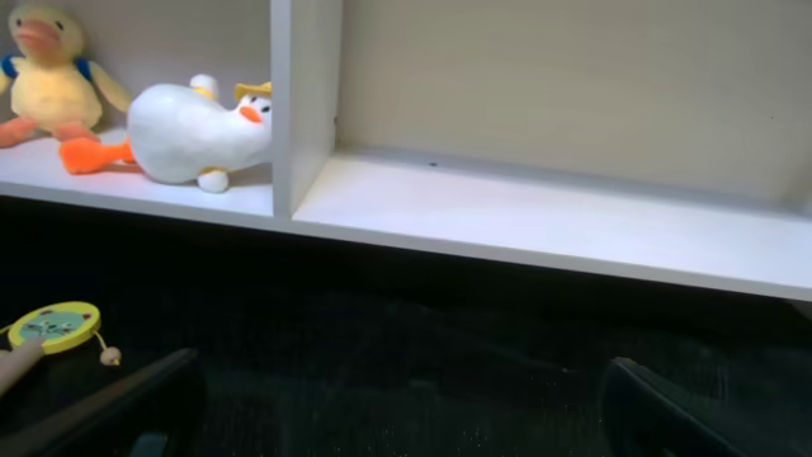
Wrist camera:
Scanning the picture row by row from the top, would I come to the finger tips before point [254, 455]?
Yes.
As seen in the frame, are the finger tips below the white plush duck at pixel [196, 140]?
Yes.
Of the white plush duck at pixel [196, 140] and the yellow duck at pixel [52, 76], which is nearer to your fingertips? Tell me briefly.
That would be the white plush duck.
